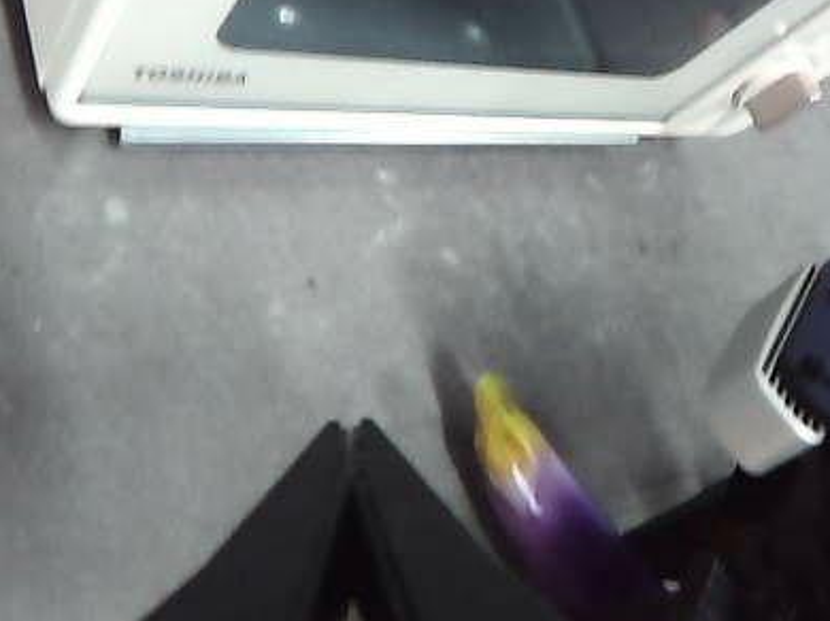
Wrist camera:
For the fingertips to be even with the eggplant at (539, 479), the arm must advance 6.8 in.
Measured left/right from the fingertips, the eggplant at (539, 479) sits 2.5 in right.
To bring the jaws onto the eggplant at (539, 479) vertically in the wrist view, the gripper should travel 5.1 in down.
